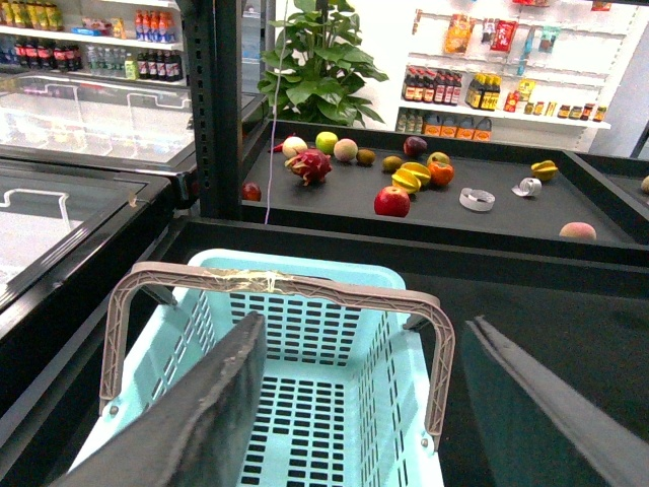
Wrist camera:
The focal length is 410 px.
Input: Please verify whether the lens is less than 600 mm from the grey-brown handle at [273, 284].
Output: Yep
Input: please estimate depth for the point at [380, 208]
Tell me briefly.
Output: 1119 mm or so.
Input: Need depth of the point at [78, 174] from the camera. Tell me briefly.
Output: I'd estimate 845 mm.
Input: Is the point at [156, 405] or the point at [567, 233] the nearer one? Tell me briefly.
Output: The point at [156, 405] is nearer.
